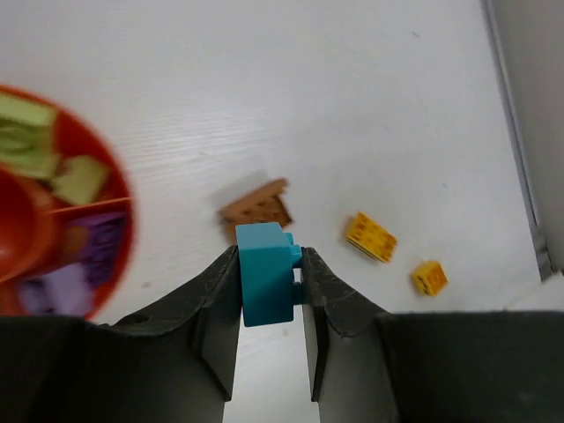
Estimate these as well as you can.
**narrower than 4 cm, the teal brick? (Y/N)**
Y

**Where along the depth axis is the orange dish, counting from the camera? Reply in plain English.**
Roughly 22.4 cm.

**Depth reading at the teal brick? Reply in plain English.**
12.6 cm, roughly.

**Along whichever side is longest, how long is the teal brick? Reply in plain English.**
Around 4.2 cm, longest side.

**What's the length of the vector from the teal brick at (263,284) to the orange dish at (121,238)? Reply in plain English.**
Roughly 14.0 cm in a straight line.

